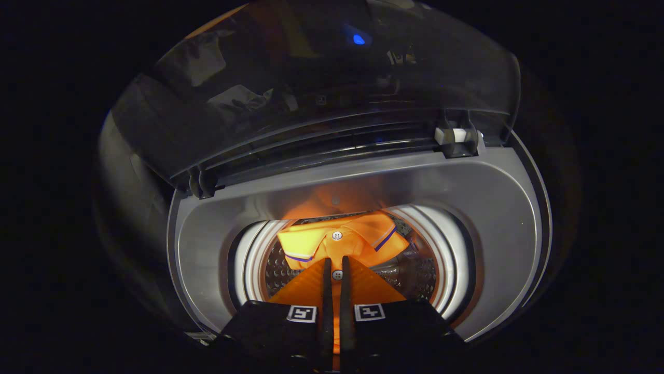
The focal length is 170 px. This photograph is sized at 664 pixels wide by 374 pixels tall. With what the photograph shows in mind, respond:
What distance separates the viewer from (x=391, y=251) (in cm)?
14.3
